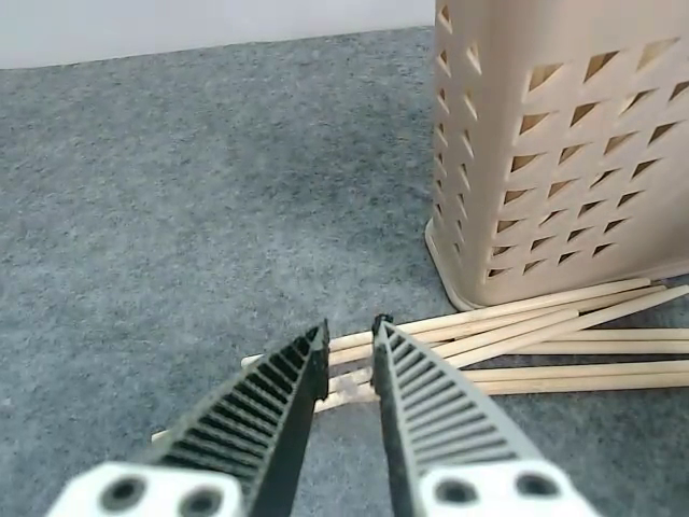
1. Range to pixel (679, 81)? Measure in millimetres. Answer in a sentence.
The z-distance from the camera to pixel (679, 81) is 145 millimetres.
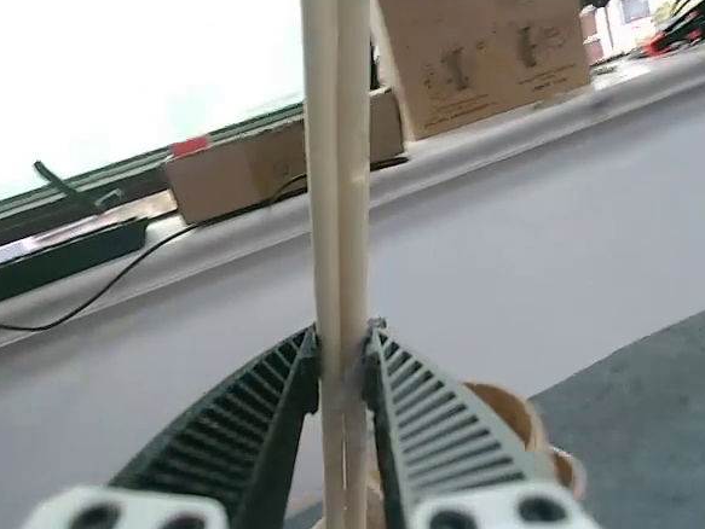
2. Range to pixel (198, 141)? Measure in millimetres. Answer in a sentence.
The z-distance from the camera to pixel (198, 141) is 422 millimetres.
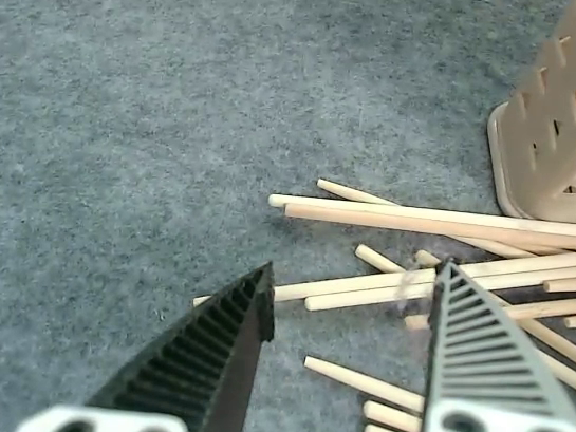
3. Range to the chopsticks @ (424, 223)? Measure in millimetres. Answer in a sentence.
The z-distance from the camera to the chopsticks @ (424, 223) is 198 millimetres.
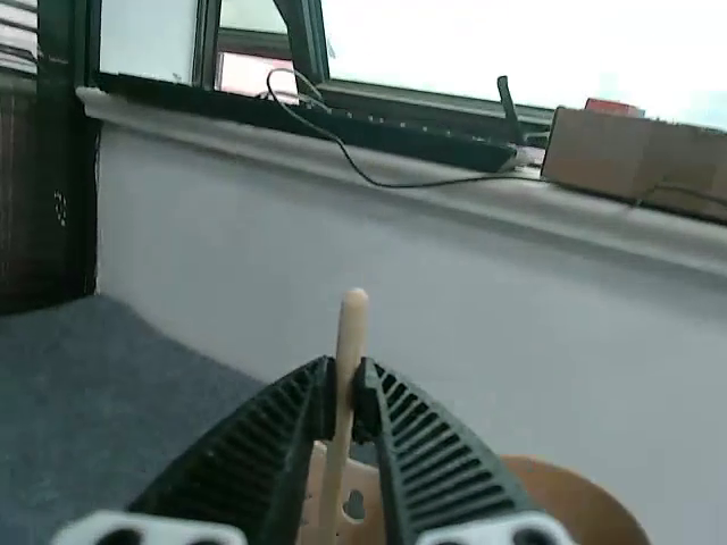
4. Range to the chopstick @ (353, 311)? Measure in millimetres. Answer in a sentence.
The z-distance from the camera to the chopstick @ (353, 311) is 125 millimetres.
